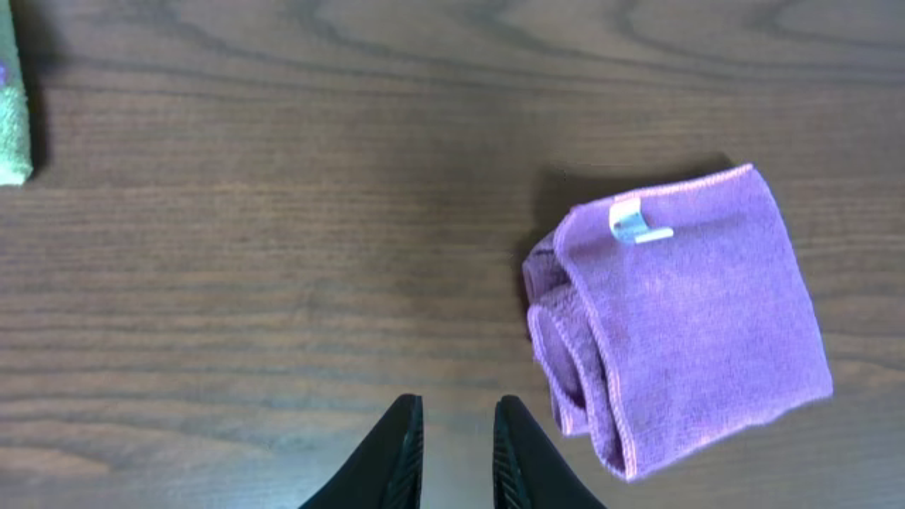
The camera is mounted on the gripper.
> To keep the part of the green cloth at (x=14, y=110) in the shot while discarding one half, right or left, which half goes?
right
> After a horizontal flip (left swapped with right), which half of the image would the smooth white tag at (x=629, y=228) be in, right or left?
left
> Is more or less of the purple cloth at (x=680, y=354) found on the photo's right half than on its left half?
more
